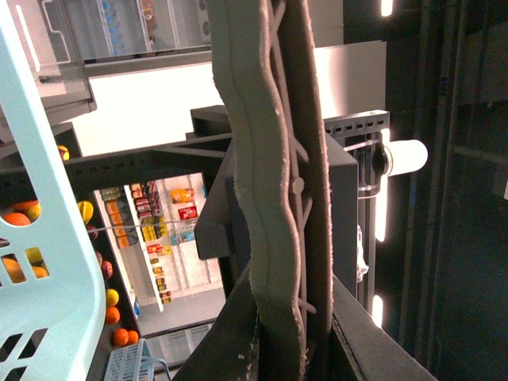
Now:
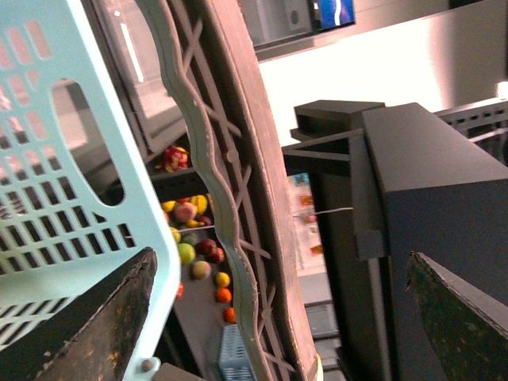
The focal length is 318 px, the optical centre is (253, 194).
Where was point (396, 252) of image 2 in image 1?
[238, 248]
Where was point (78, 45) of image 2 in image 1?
out of view
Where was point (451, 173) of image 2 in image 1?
hidden
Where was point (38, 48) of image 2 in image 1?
out of view
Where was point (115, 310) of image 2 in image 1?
on the gripper
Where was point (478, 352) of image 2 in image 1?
on the gripper
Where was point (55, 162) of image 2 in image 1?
out of view
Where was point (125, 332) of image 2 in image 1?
on the gripper
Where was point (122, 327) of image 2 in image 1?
on the gripper
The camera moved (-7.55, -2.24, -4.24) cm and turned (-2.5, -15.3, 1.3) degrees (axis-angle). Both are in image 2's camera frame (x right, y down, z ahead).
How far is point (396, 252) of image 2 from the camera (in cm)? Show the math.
Same point in image 1: (238, 248)
Lens distortion: small
Corrected for the turn = (238, 248) rotated by (2.5, 15.3, -1.3) degrees = (325, 234)
Parallax in x = 325 - 396 = -71 px
Pixels from centre = 325 - 253 = 72 px
Depth = (focal length * move right - pixels from centre * move ahead) / parallax = (318 * (-7.55) - 72 * (-4.24)) / (-71) = (-2400.9 - (-305.28)) / (-71) = -2095.62 / (-71) = 29.5 cm
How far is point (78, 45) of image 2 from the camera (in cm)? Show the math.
Same point in image 1: out of view, so can't triangulate
Depth ~ 23.2 cm
